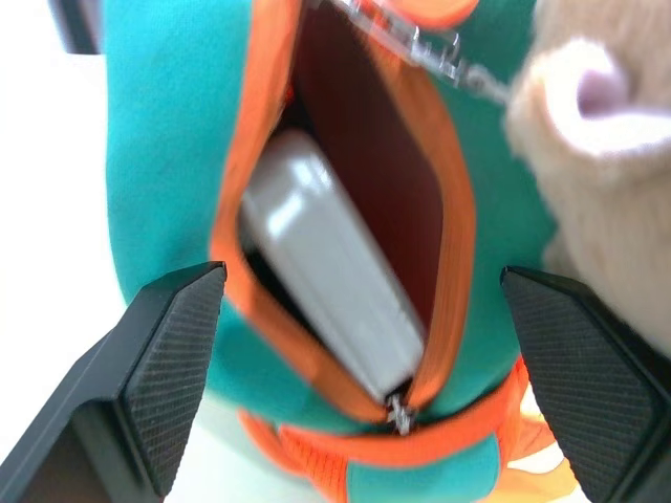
Find a white box and give the pixel.
Answer: (329, 283)
How far off is pixel (423, 106) from whoever took this picture? Round it.
Answer: 8 centimetres.
How far away from the viewer does pixel (241, 85) sit? Round it.
Answer: 8 centimetres.
